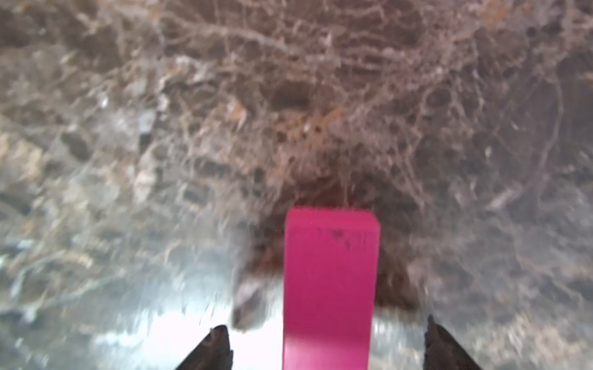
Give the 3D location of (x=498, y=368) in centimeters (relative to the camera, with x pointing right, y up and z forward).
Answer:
(8.1, -6.8, 10.1)

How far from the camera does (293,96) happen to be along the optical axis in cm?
8.8

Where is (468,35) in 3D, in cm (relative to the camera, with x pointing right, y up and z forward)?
(5.4, 4.4, 8.0)

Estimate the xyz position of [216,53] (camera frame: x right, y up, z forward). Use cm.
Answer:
(-2.4, 3.8, 8.8)

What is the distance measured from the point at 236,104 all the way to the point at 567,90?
0.108m

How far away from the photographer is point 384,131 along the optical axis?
0.287ft

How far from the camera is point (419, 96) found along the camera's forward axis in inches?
3.33

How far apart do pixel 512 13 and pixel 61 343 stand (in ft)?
0.623

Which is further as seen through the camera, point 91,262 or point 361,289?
point 91,262

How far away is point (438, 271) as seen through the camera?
9.5 cm

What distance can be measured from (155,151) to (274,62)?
4.8 cm

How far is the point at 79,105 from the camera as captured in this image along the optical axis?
95 millimetres

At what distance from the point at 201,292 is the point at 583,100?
0.475 ft

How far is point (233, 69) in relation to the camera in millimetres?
88

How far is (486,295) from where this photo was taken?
95 millimetres

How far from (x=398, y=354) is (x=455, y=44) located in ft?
0.346

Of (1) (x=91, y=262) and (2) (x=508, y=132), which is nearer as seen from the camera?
(2) (x=508, y=132)

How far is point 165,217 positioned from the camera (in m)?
0.100

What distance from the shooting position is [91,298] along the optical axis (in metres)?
0.108

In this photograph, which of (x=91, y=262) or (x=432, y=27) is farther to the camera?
(x=91, y=262)

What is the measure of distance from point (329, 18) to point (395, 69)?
25 millimetres
